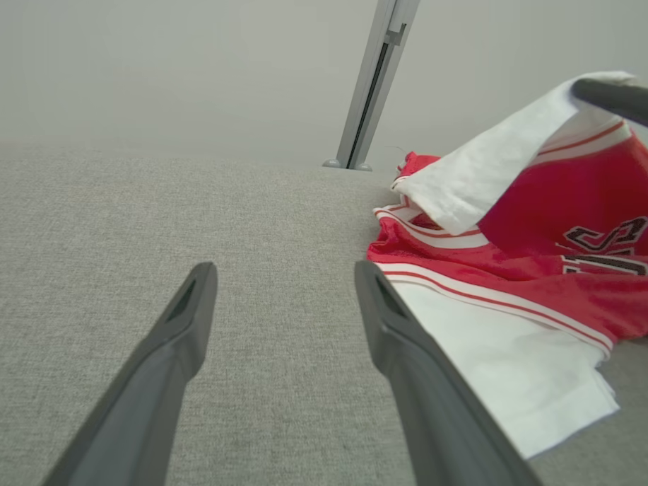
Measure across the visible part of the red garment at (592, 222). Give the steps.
Actual size ~ 12.9 cm
Endpoints: (554, 326), (627, 129)
Apparent size = sqrt((627 - 554)**2 + (326 - 129)**2) = 210 px
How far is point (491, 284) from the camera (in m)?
0.23
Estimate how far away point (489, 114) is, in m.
0.71
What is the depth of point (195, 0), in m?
0.53
